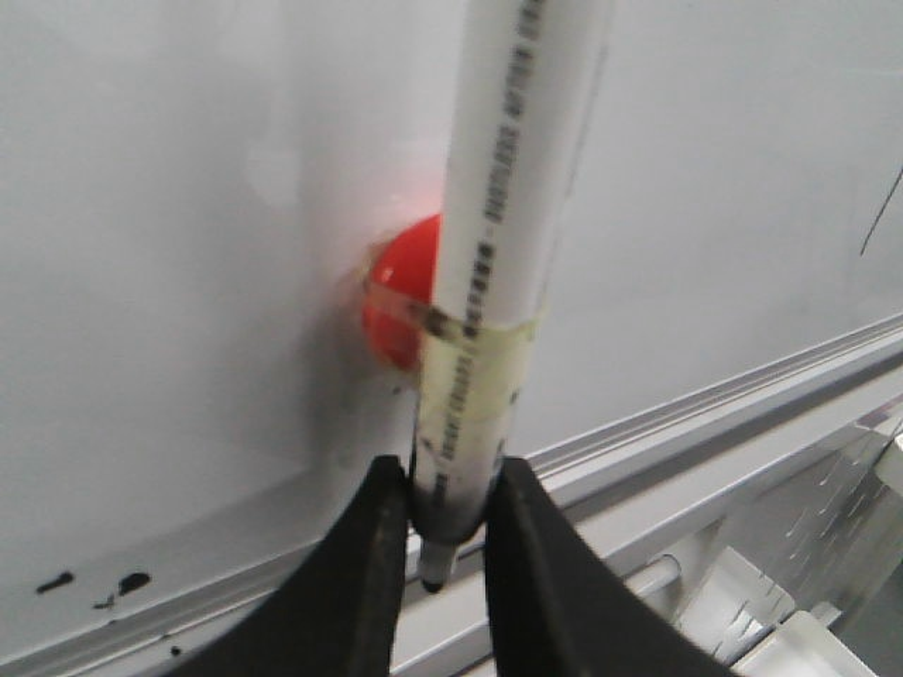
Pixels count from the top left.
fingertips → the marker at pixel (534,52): 7.7 centimetres
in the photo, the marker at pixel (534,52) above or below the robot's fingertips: above
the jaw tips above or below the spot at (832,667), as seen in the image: above
